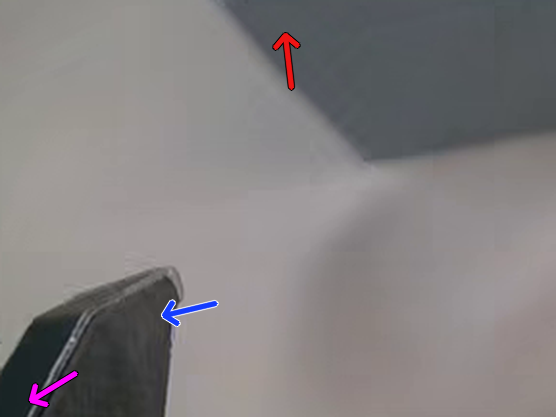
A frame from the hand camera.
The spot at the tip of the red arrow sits 5.2in from the camera.
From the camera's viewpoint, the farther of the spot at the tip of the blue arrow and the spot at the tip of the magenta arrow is the spot at the tip of the blue arrow.
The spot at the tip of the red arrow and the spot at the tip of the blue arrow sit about 2.2in from each other.
